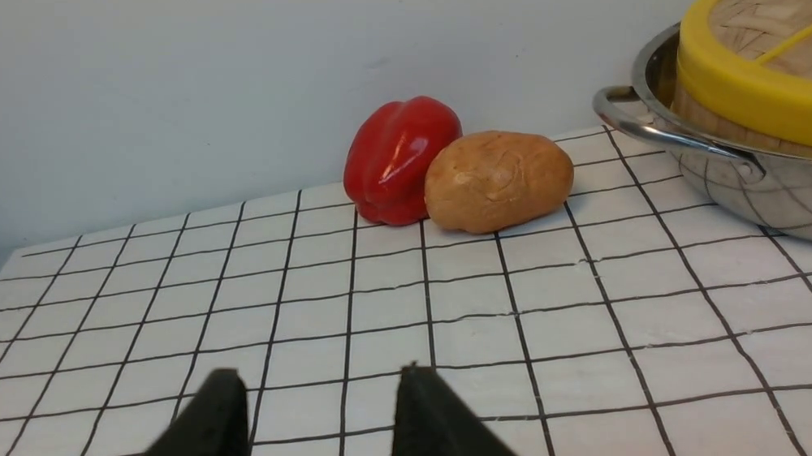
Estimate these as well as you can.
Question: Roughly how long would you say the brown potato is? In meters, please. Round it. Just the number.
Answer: 0.09

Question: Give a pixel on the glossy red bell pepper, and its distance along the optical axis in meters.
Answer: (401, 158), 0.48 meters

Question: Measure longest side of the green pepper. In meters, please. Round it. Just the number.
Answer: Can't see any green pepper

